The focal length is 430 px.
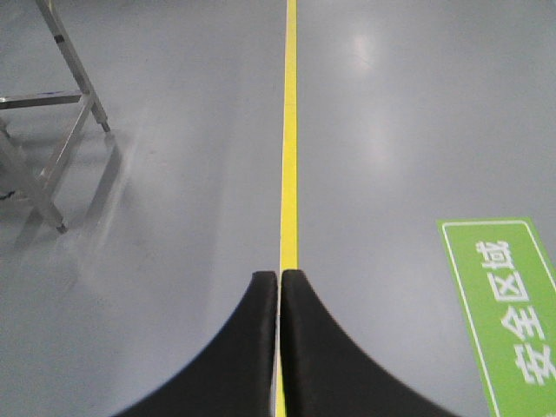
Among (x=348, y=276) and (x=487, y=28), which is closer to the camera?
(x=348, y=276)

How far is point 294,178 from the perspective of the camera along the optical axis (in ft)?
5.249

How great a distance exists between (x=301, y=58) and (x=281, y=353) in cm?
219.1

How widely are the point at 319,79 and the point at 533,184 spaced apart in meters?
1.015

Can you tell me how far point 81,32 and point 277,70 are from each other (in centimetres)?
132.0

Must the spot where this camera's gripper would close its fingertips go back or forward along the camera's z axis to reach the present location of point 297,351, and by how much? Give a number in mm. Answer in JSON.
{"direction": "back", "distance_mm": 42}

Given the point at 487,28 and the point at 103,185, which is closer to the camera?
the point at 103,185

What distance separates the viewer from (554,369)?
1072mm

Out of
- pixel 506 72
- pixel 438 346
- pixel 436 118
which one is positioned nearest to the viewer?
pixel 438 346

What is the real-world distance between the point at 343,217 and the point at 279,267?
0.287 meters

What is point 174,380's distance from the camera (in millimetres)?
67

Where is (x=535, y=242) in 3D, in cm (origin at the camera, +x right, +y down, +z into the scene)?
(78.9, 15.0, 133.1)

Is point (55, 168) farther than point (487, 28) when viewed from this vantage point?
No

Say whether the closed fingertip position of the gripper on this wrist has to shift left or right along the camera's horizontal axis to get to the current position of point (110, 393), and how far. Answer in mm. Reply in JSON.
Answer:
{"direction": "left", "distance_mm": 433}

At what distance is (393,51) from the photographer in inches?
84.79

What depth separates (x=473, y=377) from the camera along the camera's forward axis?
1075 mm

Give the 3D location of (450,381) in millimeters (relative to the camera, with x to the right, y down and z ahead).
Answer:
(426, 466, 1073)

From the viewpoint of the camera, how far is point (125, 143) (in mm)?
1827

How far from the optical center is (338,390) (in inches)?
2.53

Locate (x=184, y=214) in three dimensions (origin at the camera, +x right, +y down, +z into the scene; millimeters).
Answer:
(-333, 72, 1526)

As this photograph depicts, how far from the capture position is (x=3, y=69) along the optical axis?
2398 mm

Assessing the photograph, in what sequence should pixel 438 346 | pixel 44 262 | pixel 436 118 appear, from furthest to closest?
1. pixel 436 118
2. pixel 44 262
3. pixel 438 346

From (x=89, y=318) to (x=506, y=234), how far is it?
1299 mm

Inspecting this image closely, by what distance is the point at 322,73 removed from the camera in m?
2.073

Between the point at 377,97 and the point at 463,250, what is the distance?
0.841m

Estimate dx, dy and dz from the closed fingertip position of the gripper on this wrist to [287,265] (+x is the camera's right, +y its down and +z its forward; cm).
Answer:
(3.0, 19.4, 122.2)

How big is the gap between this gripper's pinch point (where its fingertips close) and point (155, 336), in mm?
1210
